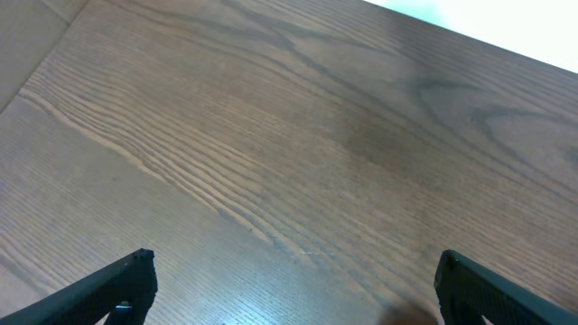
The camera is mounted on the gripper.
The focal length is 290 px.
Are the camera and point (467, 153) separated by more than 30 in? no
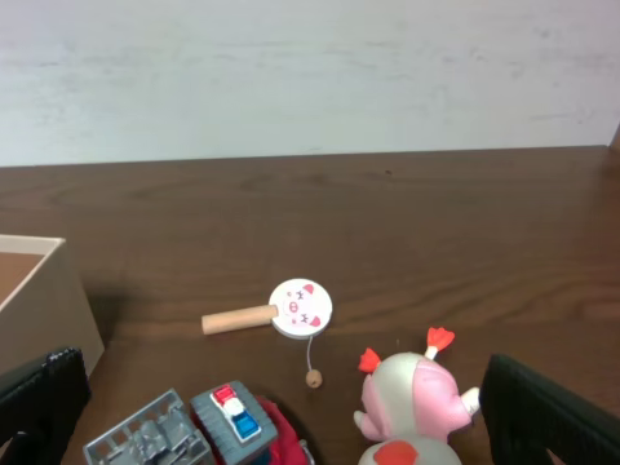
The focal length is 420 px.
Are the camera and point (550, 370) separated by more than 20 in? no
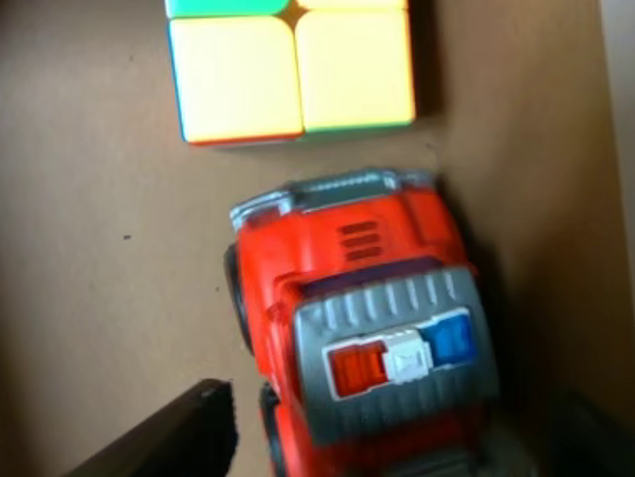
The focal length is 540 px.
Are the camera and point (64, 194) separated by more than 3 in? yes
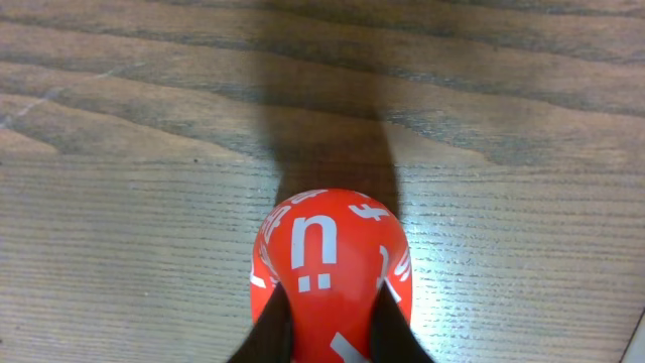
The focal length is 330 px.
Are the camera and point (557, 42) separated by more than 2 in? yes
